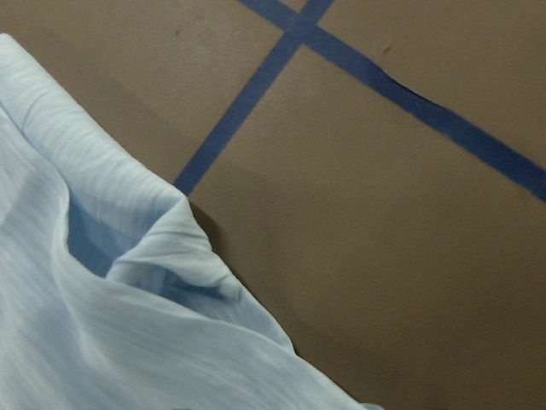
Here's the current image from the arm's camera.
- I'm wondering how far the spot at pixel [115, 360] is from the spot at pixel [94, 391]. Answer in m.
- About 0.018 m apart.
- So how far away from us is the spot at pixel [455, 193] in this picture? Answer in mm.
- Around 152 mm.
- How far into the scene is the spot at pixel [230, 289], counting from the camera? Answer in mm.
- The depth is 165 mm.
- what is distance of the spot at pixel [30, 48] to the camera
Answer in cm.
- It's roughly 21.8 cm from the lens.
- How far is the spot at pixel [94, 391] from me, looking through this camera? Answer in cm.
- Roughly 16.4 cm.
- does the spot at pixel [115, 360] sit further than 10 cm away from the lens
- yes
